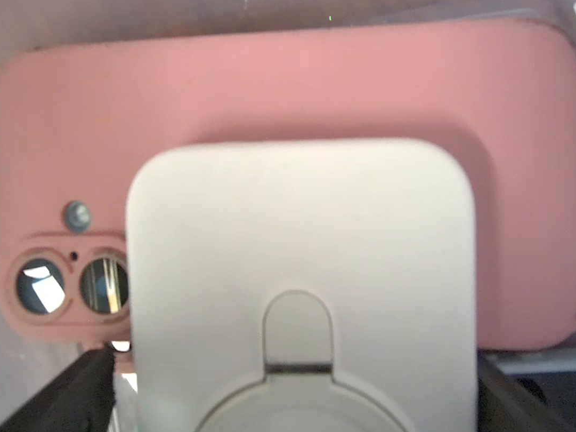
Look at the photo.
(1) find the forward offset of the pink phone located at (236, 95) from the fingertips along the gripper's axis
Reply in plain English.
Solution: Only counting the approach direction, the pink phone located at (236, 95) is forward of the fingertip plane by 2.5cm.
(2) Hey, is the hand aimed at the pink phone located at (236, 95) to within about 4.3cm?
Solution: No.
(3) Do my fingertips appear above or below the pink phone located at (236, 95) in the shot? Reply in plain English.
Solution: The fingertips appear below the pink phone located at (236, 95) in the shot.
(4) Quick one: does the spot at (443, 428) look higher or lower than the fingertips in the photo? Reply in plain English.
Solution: In the photo, the spot at (443, 428) appears lower than the fingertips.
